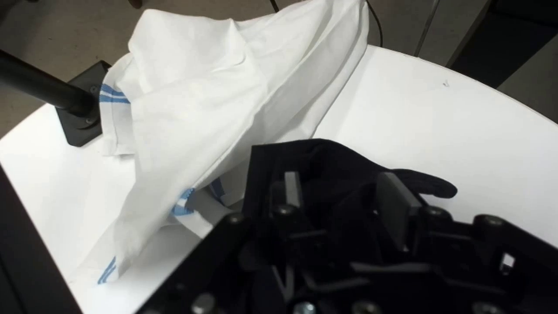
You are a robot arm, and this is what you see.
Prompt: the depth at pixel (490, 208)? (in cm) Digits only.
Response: 28.4

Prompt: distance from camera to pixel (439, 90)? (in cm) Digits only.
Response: 31.6

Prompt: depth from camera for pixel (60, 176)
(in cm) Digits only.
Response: 39.4

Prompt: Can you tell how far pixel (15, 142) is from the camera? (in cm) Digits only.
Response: 41.6

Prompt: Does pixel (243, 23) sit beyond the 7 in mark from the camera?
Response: Yes.

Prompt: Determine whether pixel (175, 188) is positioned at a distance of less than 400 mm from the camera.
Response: Yes.

